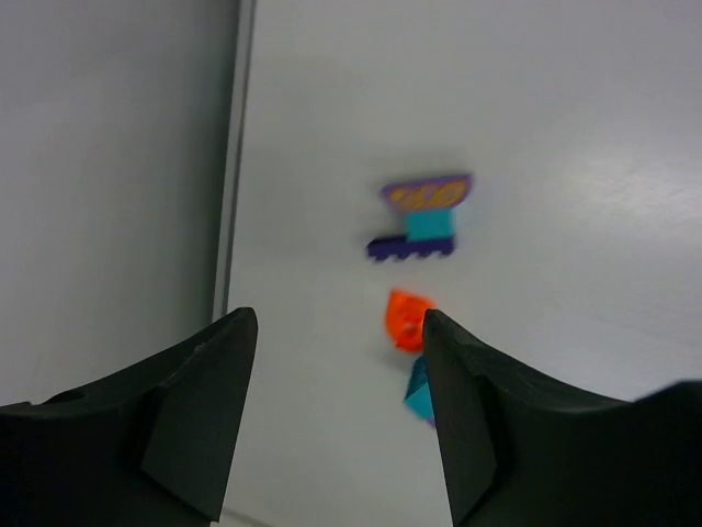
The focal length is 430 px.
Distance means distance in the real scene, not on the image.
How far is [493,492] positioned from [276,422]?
1.208 ft

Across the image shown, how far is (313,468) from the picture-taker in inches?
16.33

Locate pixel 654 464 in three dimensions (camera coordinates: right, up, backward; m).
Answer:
(0.028, -0.018, -0.039)

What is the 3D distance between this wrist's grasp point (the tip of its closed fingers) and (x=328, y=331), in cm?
22.7

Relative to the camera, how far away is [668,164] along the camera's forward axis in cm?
27.5

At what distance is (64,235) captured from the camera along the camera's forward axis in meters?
0.313

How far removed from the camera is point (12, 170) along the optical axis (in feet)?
0.874

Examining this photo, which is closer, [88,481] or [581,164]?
[88,481]

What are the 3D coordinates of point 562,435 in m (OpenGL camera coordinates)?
(0.024, -0.019, -0.049)

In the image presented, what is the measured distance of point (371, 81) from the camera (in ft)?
1.026

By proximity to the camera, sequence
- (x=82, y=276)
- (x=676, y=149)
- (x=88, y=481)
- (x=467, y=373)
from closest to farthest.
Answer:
(x=88, y=481), (x=467, y=373), (x=676, y=149), (x=82, y=276)

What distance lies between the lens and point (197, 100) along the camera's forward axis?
41.1cm

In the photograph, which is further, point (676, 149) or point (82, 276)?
point (82, 276)

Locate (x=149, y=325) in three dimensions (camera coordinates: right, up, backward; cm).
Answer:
(-20.7, -5.7, -43.3)

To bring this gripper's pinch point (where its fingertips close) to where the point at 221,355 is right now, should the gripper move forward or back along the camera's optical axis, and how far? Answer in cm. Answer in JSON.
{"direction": "back", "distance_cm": 3.8}

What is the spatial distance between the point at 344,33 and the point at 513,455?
0.318 m

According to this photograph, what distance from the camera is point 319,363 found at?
38.4 centimetres

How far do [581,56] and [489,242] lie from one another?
134 millimetres

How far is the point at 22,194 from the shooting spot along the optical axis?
0.906 feet

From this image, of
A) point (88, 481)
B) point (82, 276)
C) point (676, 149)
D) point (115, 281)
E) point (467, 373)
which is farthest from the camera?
point (115, 281)

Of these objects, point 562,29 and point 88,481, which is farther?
point 562,29

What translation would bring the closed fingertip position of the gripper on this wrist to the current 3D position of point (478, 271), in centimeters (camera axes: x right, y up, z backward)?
(10.1, 1.4, -17.6)

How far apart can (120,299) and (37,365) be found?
0.083m

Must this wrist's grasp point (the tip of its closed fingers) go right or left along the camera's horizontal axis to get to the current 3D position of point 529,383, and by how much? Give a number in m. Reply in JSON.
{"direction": "right", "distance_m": 0.039}

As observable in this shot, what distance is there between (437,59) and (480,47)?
3.0cm

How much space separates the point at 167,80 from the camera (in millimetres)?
369

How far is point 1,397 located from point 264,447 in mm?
221
